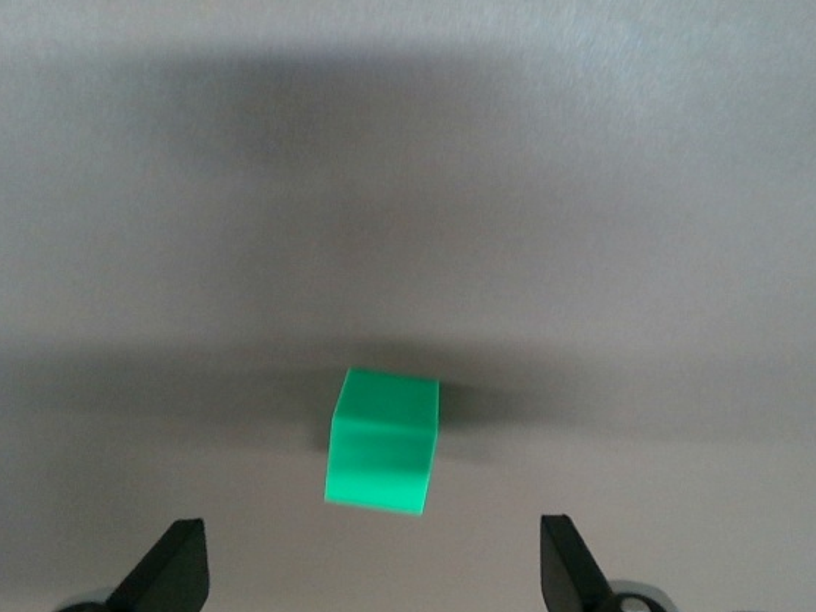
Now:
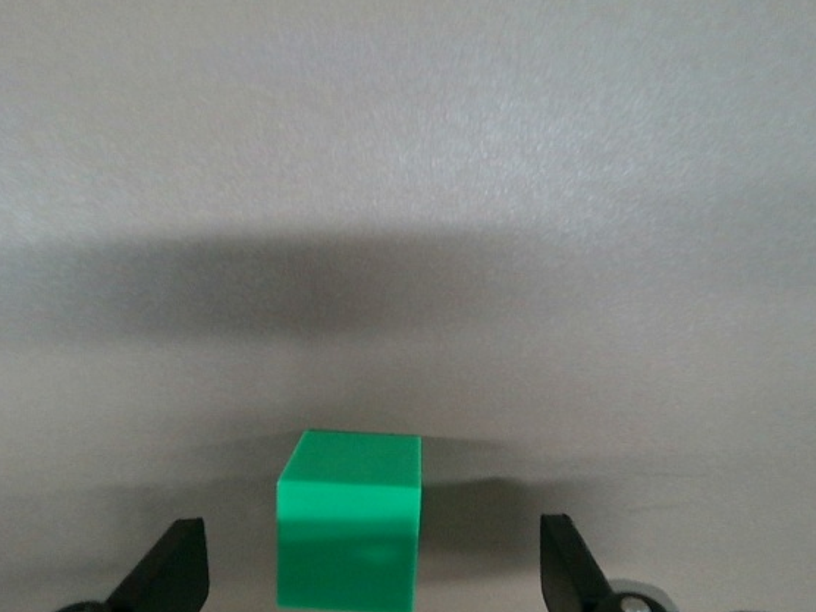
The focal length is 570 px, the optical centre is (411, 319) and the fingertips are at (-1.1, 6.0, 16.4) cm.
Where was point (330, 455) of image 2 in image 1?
[369, 399]
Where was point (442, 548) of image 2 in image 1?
[451, 435]
